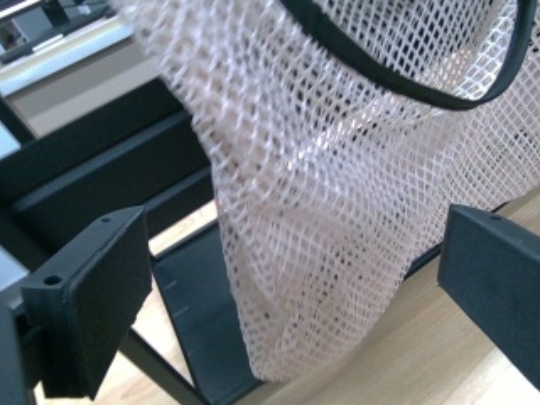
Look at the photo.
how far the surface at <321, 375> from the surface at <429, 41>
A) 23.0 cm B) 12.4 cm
A
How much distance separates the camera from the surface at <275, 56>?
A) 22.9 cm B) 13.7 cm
B
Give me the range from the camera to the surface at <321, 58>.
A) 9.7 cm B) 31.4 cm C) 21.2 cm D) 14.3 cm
D
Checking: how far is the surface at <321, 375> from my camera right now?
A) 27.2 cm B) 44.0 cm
A
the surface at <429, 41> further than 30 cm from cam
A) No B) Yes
A
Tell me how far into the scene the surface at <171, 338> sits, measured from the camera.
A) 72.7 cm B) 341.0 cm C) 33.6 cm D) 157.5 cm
C
